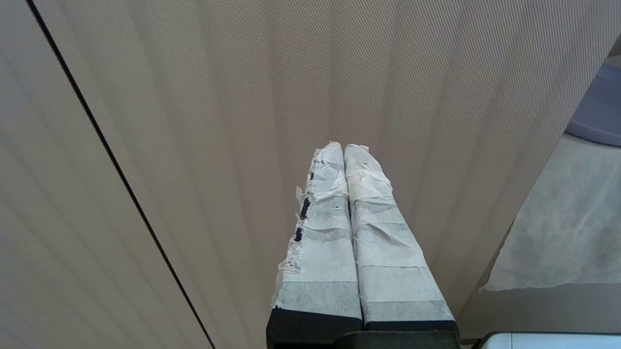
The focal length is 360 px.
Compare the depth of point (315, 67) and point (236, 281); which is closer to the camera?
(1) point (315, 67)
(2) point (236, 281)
(1)
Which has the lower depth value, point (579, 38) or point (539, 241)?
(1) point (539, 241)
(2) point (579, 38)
(2)
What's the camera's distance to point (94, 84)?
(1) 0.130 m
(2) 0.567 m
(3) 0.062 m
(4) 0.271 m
(4)
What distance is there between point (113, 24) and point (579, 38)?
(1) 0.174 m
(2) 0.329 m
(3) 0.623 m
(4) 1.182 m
(2)
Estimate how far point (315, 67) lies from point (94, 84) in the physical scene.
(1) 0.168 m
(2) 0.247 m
(1)
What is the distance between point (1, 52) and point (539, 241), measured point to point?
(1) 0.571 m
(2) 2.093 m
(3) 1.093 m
(1)
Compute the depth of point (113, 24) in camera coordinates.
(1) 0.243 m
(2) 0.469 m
(1)
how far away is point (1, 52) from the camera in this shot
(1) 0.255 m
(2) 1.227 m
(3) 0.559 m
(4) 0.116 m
(1)
